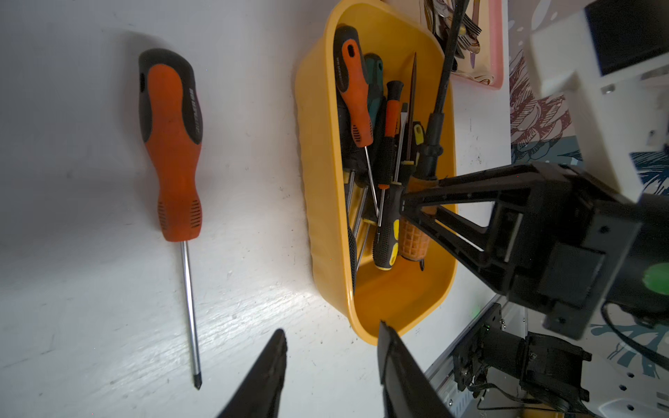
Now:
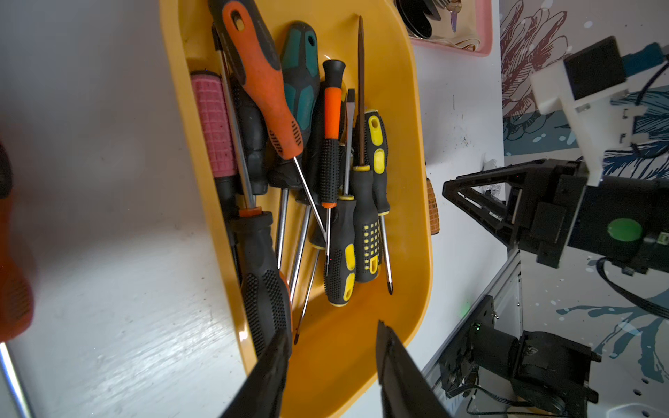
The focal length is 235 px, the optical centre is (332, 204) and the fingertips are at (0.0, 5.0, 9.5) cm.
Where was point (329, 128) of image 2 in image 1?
[388, 129]
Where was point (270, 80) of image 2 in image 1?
[362, 91]
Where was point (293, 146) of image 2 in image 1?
[368, 138]
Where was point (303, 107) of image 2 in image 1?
[372, 111]
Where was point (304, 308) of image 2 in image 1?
[356, 270]
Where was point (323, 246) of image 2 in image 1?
[374, 220]
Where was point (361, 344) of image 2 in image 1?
[395, 306]
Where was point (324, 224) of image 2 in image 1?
[378, 201]
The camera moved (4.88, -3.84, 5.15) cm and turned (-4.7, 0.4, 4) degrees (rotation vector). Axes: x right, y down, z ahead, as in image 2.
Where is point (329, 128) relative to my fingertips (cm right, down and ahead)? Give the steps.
Same point in image 1: (388, 129)
Lens distortion: small
Without the rotation = (388, 129) rotated by (4.7, -0.4, -4) degrees = (382, 103)
Parallax in x = 382 - 329 = 53 px
Pixels from centre = 382 - 332 = 50 px
Depth = (focal length * move right - pixels from centre * move ahead) / parallax = (235 * 4.88 - 50 * 5.15) / 53 = (1146.8 - 257.5) / 53 = 889.3 / 53 = 16.8 cm
Right of the camera ≈ -0.3 cm
Down from the camera ≈ -5.2 cm
From the fingertips = (right, down, depth) - fingertips = (-0.3, -5.2, 16.8) - (0.0, 5.0, 9.5) = (-0.3, -10.2, 7.3) cm
Between the fingers? no
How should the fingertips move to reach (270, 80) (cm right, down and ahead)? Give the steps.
Same point in image 1: (362, 91)
Lens distortion: small
Without the rotation = (362, 91) rotated by (4.7, -0.4, -4) degrees = (353, 64)
Parallax in x = 353 - 270 = 83 px
Pixels from centre = 353 - 332 = 21 px
Depth = (focal length * move right - pixels from centre * move ahead) / parallax = (235 * 4.88 - 21 * 5.15) / 83 = (1146.8 - 108.15) / 83 = 1038.65 / 83 = 12.5 cm
Right of the camera ≈ -3.3 cm
Down from the camera ≈ -6.2 cm
From the fingertips = (right, down, depth) - fingertips = (-3.3, -6.2, 12.5) - (0.0, 5.0, 9.5) = (-3.3, -11.2, 3.0) cm
Between the fingers? no
